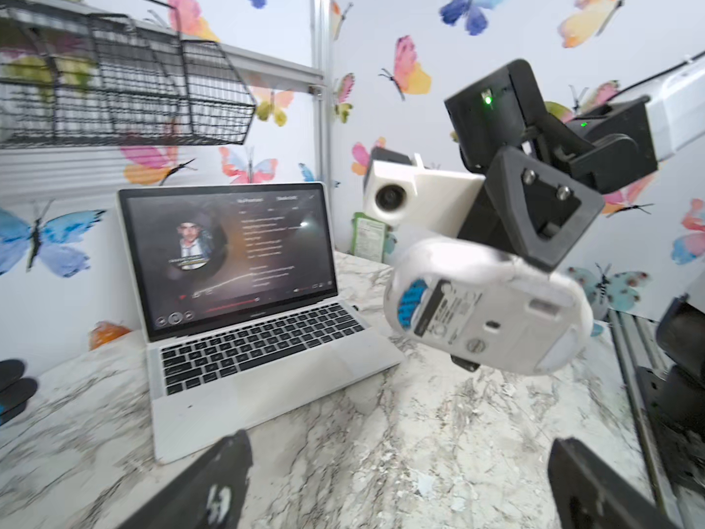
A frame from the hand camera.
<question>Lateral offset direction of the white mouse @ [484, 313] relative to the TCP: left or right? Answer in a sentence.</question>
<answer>To reach the white mouse @ [484, 313], the hand has to go right.</answer>
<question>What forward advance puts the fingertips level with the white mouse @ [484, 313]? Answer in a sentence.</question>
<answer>Along the gripper's pointing direction, the white mouse @ [484, 313] lies ahead of the fingertips by 67 millimetres.</answer>
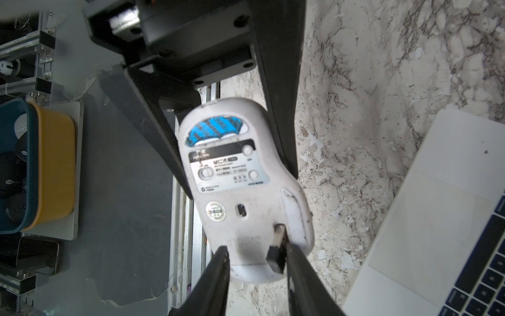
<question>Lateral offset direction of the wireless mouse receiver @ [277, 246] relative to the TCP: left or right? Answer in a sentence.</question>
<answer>To reach the wireless mouse receiver @ [277, 246], the hand has to go right.</answer>
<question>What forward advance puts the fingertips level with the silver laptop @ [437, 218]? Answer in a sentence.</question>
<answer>Along the gripper's pointing direction, the silver laptop @ [437, 218] lies ahead of the fingertips by 109 millimetres.</answer>
